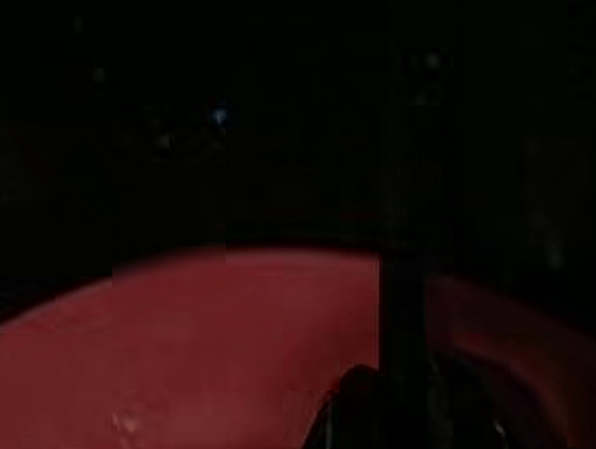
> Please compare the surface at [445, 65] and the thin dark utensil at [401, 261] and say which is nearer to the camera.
The thin dark utensil at [401, 261] is nearer.
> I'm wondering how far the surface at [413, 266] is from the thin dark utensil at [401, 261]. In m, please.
My estimate is 0.002 metres.
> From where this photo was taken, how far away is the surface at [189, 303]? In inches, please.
Its depth is about 5.2 inches.
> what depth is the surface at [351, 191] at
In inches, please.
Looks like 6.7 inches.
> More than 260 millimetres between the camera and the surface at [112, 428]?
Nope
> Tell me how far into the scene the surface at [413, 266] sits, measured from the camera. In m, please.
0.119 metres or so.
